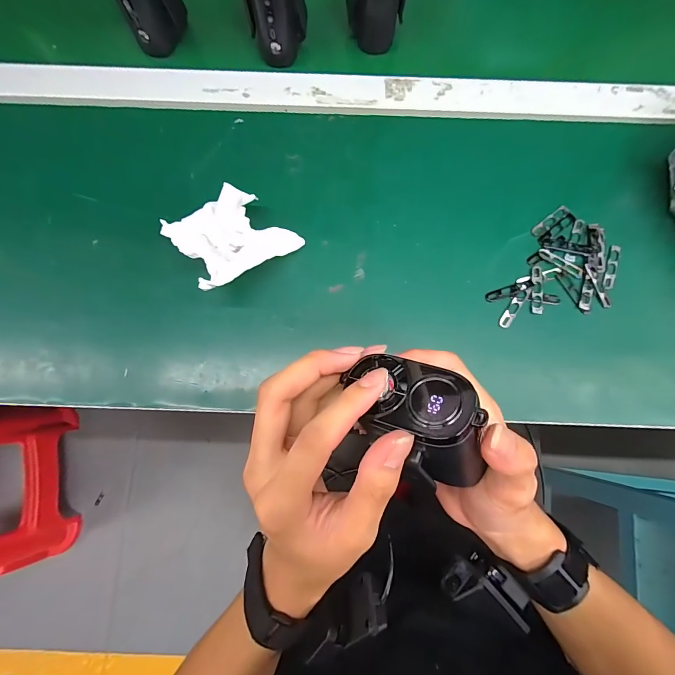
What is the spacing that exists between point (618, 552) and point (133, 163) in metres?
0.902

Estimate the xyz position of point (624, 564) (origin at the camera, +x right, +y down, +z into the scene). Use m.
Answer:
(0.477, 0.376, 0.594)

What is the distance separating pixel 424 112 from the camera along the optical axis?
36.3cm

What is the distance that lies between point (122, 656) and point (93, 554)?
0.252 meters

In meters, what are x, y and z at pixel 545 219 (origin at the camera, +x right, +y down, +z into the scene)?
(0.197, -0.112, 0.339)

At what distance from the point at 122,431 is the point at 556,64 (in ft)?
4.594

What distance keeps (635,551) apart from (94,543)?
116.0 cm

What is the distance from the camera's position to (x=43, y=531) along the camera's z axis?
2.664 ft

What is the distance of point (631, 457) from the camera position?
1.061 m

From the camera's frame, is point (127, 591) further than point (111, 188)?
Yes

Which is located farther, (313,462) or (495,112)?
(495,112)

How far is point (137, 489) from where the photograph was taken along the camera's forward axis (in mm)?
954

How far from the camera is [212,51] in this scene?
97.7cm

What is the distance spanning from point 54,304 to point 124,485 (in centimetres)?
80.8

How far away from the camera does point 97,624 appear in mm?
879

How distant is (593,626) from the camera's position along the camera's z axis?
9.58 inches

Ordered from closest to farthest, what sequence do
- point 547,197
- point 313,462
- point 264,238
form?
1. point 313,462
2. point 264,238
3. point 547,197

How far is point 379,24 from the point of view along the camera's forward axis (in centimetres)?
36.0

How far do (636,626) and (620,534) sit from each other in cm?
48.9

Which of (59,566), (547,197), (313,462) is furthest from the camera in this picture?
(59,566)

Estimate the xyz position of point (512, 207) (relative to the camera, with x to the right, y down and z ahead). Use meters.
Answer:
(0.167, -0.125, 0.343)

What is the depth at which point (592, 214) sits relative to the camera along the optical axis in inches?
13.92

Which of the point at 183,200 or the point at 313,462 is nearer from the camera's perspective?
the point at 313,462
